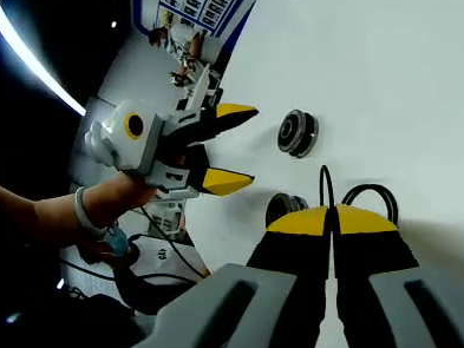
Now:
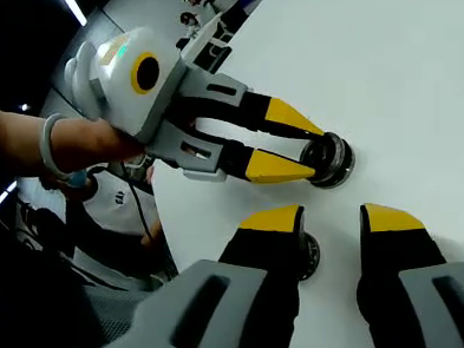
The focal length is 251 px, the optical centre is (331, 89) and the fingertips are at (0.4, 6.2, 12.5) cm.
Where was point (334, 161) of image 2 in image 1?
[298, 130]
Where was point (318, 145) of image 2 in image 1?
[286, 122]
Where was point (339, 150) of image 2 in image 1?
[301, 120]
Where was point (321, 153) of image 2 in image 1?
[289, 128]
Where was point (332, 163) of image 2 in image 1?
[297, 132]
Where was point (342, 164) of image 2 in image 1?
[306, 131]
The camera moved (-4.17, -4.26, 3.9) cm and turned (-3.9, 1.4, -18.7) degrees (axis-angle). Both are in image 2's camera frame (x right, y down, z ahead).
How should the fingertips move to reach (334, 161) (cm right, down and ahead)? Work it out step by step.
In image 1: (298, 130)
Lens distortion: small
Without the rotation = (298, 130) rotated by (3.9, -1.4, 18.7) degrees = (283, 99)
Parallax in y = 99 − 161 = -62 px
Pixels from centre = 99 − 89 = 10 px
Depth = (focal length × move down − pixels from centre × move ahead) ÷ parallax = (251 × (-4.26) − 10 × 3.9) ÷ (-62) = (-1069.26 − 39) ÷ (-62) = -1108.26 ÷ (-62) = 17.9 cm
Right of the camera ≈ 0.2 cm
Down from the camera ≈ 5.3 cm
From the fingertips = (right, down, depth) − fingertips = (0.2, 5.3, 17.9) − (0.4, 6.2, 12.5) = (-0.2, -0.9, 5.4) cm
Between the fingers? no
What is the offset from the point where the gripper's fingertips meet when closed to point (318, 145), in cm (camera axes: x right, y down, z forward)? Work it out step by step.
In image 1: (286, 122)
Lens distortion: small
Without the rotation = (286, 122) rotated by (3.9, -1.4, 18.7) degrees = (274, 88)
Parallax in y = 88 − 145 = -57 px
Pixels from centre = 88 − 89 = -1 px
Depth = (focal length × move down − pixels from centre × move ahead) ÷ parallax = (251 × (-4.26) − (-1) × 3.9) ÷ (-57) = (-1069.26 − (-3.9)) ÷ (-57) = -1065.36 ÷ (-57) = 18.7 cm
Right of the camera = (x − centre x) × depth ÷ focal length = (318 − 331) × 18.7 ÷ 251 = -1.0 cm
Down from the camera = (y − centre y) × depth ÷ focal length = (145 − 89) × 18.7 ÷ 251 = 4.2 cm
From the fingertips = (right, down, depth) − fingertips = (-1.0, 4.2, 18.7) − (0.4, 6.2, 12.5) = (-1.4, -2.0, 6.2) cm
Between the fingers? no
